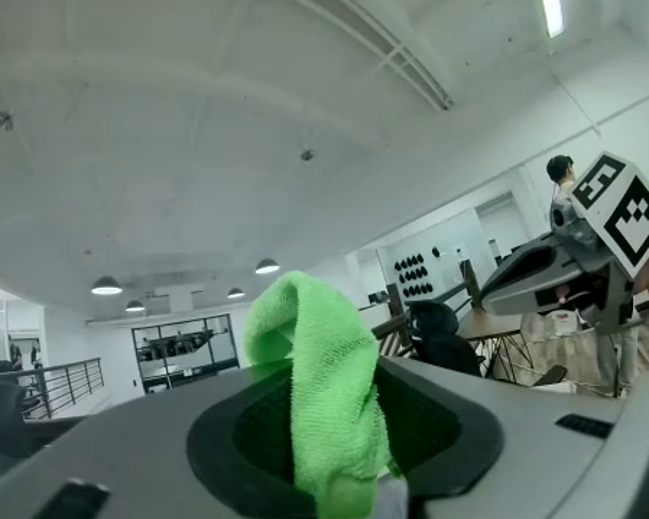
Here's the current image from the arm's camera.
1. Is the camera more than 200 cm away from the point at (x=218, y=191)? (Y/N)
Y
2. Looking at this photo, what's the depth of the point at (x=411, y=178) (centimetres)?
322.6 cm
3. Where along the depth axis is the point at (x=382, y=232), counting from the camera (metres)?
3.758 m
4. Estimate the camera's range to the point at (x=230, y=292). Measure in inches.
267.8 in
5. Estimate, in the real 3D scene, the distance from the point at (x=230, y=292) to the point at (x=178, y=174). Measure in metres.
4.475 m
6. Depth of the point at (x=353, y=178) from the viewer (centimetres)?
406.6 cm
